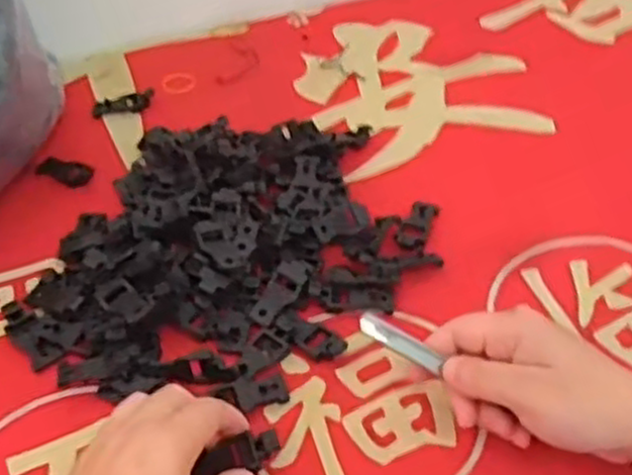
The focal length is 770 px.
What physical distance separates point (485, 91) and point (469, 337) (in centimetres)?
32.9

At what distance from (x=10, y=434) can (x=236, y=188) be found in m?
0.223

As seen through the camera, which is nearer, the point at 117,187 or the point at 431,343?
the point at 431,343

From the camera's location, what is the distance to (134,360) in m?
0.456

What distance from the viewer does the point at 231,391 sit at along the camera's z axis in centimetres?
45.2

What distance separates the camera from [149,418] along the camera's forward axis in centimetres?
37.7

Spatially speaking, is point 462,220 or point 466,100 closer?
point 462,220

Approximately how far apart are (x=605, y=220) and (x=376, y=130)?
0.655 ft

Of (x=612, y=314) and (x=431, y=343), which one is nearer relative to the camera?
(x=431, y=343)

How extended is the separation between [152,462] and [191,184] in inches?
9.63

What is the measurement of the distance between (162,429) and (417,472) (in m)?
0.140

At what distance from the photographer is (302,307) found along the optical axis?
503mm

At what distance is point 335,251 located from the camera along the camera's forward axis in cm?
52.2

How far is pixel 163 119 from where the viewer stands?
670 mm

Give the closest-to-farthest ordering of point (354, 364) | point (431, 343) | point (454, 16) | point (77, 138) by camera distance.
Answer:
point (431, 343) → point (354, 364) → point (77, 138) → point (454, 16)

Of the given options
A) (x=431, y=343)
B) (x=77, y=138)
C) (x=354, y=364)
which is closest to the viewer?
(x=431, y=343)

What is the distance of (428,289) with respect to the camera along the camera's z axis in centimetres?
50.4

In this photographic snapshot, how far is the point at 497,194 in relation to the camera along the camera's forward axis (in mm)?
578

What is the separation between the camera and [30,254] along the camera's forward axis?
1.820ft

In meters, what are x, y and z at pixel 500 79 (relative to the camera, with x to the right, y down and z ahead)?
(0.167, -0.144, 0.694)

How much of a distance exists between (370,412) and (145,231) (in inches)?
8.07

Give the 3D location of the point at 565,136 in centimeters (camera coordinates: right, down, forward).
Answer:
(20.5, -8.2, 62.6)

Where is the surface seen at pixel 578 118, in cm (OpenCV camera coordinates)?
(22.2, -10.0, 64.5)
